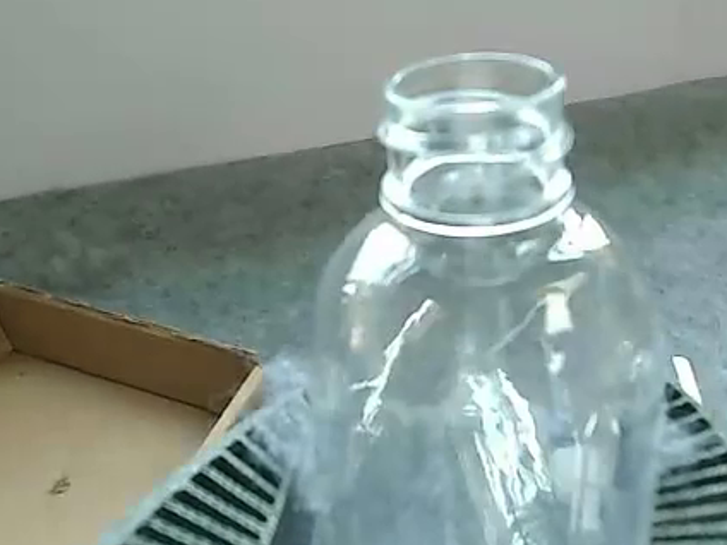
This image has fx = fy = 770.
Prompt: Tell which is farther away: the spot at pixel <273, 314> or the spot at pixel <669, 69>.
Response: the spot at pixel <669, 69>

Prompt: Checking: how far is the spot at pixel <182, 393> from my camera right now?
Response: 34.6 centimetres

Prompt: From where this photo was taken, how far away is the spot at pixel <246, 509>?
Response: 10.2 centimetres

Prompt: The spot at pixel <148, 467> to the spot at pixel <246, 509>, how far?
Response: 24.2 centimetres

